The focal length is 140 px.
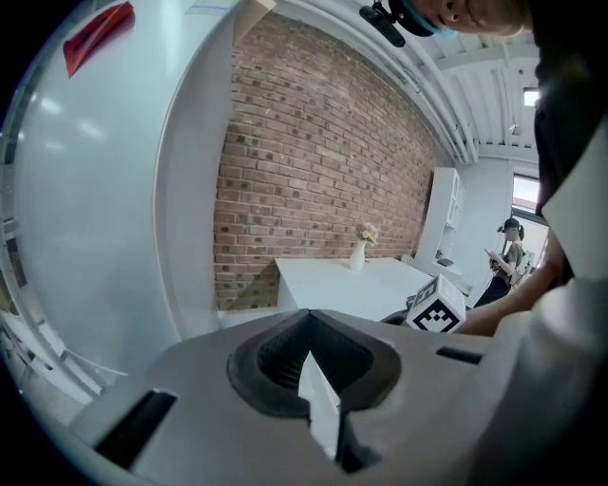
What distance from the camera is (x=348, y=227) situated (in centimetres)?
104.3

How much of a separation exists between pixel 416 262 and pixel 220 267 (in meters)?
2.079

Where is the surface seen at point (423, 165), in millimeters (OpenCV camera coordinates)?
(1353, -863, 1256)

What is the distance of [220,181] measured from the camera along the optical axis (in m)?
0.632

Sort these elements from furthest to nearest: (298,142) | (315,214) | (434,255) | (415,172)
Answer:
(434,255), (415,172), (315,214), (298,142)

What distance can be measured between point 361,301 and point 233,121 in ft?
3.504

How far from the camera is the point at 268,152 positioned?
0.679 meters

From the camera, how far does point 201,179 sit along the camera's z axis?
346 mm

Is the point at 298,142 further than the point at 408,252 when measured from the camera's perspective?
No

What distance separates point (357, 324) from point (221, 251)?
2.699ft

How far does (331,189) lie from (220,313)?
1100 millimetres

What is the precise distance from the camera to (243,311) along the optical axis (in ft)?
2.921

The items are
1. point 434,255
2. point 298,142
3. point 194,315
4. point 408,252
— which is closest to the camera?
point 194,315

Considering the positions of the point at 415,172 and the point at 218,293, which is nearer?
the point at 218,293

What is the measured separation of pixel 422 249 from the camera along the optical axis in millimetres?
1492

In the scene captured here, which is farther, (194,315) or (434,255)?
(434,255)

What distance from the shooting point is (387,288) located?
2.400ft

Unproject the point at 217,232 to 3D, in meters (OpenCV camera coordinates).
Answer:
(-0.471, -0.046, 0.696)

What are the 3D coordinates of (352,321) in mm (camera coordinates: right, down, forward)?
(31, 52, 83)

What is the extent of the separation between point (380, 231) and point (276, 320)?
52.52 inches

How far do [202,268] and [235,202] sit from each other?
0.389 metres

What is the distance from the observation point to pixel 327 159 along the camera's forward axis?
821 mm

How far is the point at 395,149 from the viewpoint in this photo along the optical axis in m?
1.020
